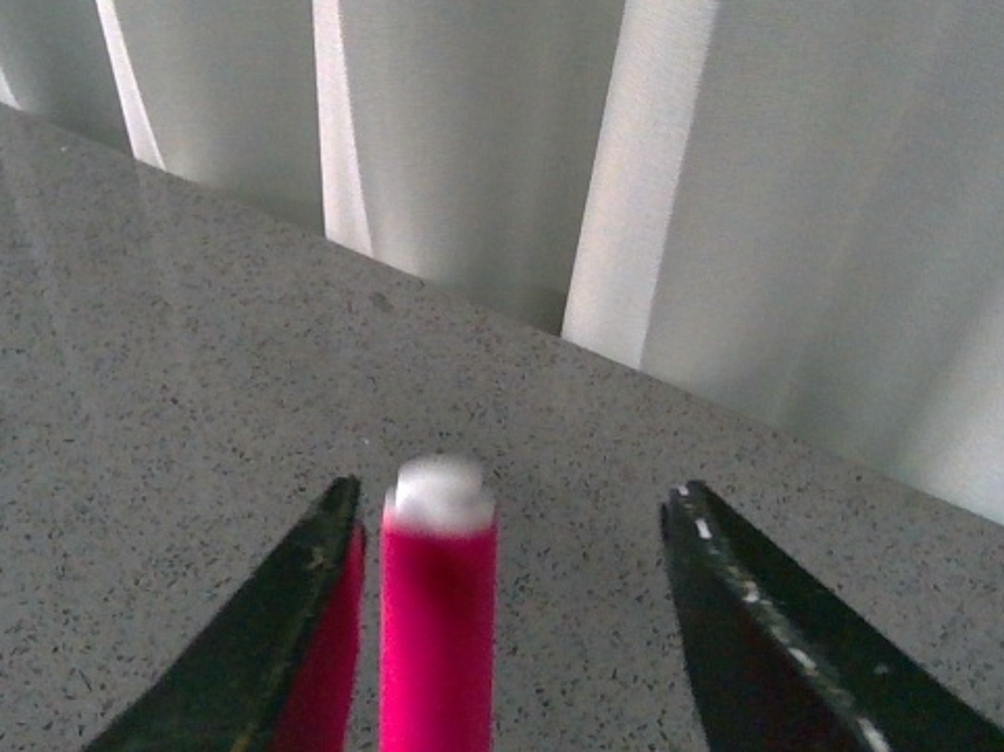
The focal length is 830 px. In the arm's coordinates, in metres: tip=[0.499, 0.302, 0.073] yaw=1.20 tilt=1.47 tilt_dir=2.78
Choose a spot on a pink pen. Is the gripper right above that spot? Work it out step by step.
Pink pen: pixel (442, 692)
Spot straight below the gripper: (497, 505)
Offset right in the image ≈ -0.007 m
Offset up in the image ≈ -0.013 m
Image right, in the arm's axes = (cos(yaw), sin(yaw)) = (cos(1.20), sin(1.20)) = (0.362, 0.932)
Image up, in the arm's axes = (-sin(yaw), cos(yaw)) = (-0.932, 0.362)
Move = offset right · image right + offset up · image up = -0.007 · (0.362, 0.932) + (-0.013) · (-0.932, 0.362) = (0.010, -0.011) m
Goal = tip + move = (0.499, 0.302) + (0.010, -0.011) = (0.509, 0.291) m
Length of the move = √(0.010² + (-0.011)²) = 0.015 m
Lined up (within 0.02 m)? 0.015 < 0.02, so yes
